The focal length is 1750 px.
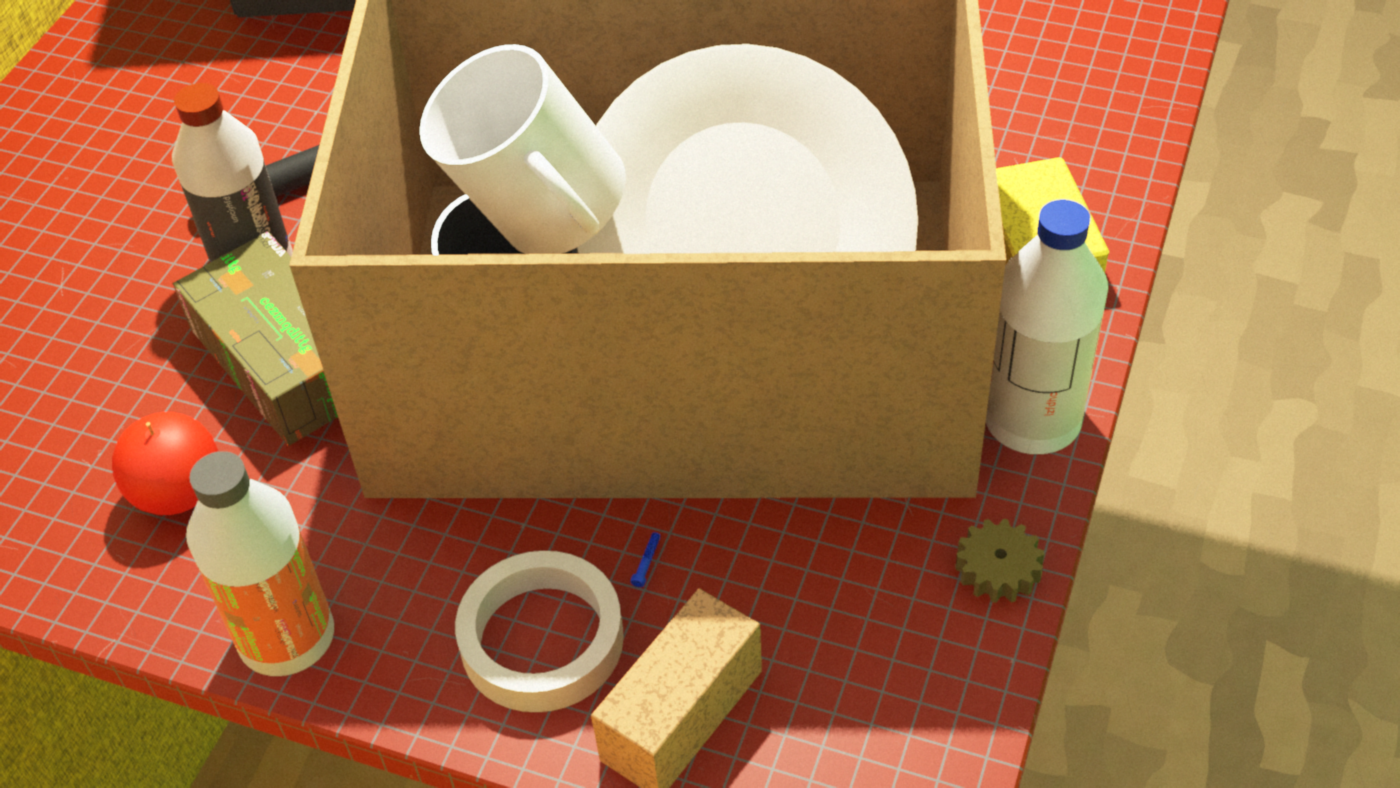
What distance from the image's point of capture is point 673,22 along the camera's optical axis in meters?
1.210

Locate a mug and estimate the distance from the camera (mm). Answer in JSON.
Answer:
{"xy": [534, 169], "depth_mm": 1001}

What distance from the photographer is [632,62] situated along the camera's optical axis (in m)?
1.238

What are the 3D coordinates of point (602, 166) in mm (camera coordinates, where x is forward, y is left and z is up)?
(1060, 59, 138)

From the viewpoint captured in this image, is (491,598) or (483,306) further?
(491,598)

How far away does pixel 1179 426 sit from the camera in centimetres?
232.2

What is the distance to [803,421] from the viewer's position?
1.077 metres

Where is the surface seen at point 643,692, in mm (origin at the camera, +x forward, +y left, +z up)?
(989, 32, -169)

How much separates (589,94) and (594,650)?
1.409ft

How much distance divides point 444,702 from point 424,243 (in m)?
0.390

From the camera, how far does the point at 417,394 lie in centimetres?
106.9

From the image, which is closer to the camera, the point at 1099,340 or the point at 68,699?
the point at 1099,340

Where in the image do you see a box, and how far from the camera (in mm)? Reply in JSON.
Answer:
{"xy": [678, 692], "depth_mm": 987}

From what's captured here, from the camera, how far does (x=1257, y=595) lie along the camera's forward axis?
2.149 meters

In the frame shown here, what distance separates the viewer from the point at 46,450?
3.912 feet

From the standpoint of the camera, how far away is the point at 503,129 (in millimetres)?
1098

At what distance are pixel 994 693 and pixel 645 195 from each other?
38.3cm

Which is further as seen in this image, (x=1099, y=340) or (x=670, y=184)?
(x=1099, y=340)

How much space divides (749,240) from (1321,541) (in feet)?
4.343
